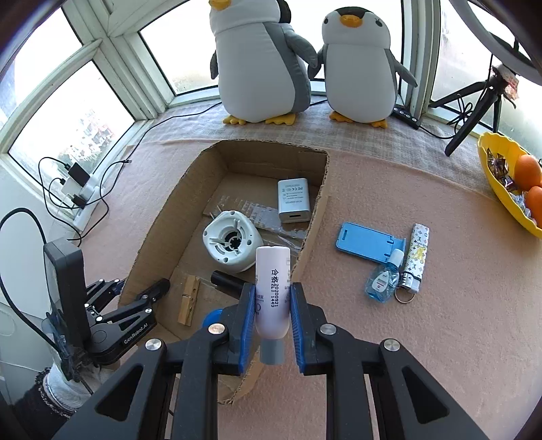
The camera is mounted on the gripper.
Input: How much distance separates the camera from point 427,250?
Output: 19.5 centimetres, roughly.
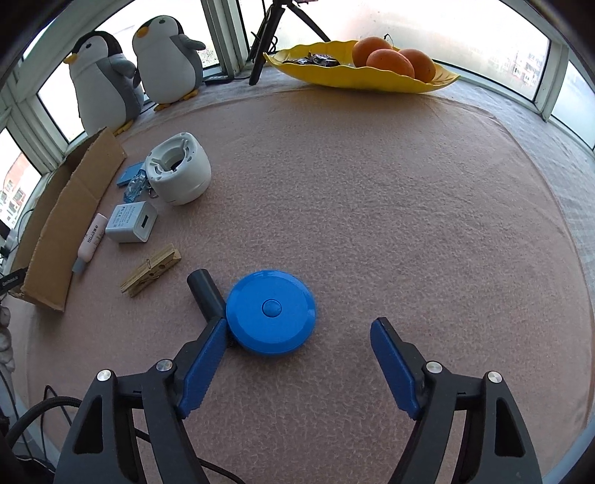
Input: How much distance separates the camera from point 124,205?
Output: 17.1 centimetres, roughly.
